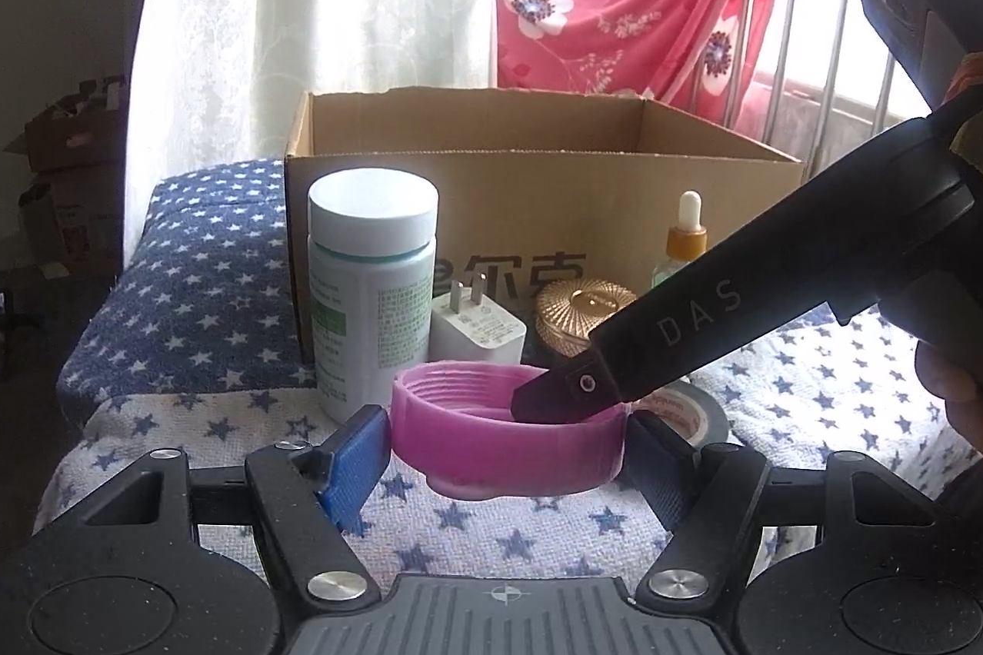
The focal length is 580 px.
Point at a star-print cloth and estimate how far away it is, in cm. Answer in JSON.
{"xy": [188, 358], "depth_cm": 26.1}
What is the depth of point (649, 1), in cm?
129.9
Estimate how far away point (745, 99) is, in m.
1.308
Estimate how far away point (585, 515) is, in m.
0.206
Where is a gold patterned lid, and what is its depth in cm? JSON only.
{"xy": [573, 309], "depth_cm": 26.6}
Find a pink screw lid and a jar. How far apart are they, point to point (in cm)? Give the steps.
Pink screw lid: at (453, 427), depth ≈ 11.6 cm
Jar: at (372, 219), depth ≈ 18.9 cm
Gap across the image ≈ 6.1 cm
Depth gap = 18.9 − 11.6 = 7.3 cm
Total distance = √(gap across the image² + depth gap²) = √(6.1² + 7.3²) = 9.5 cm
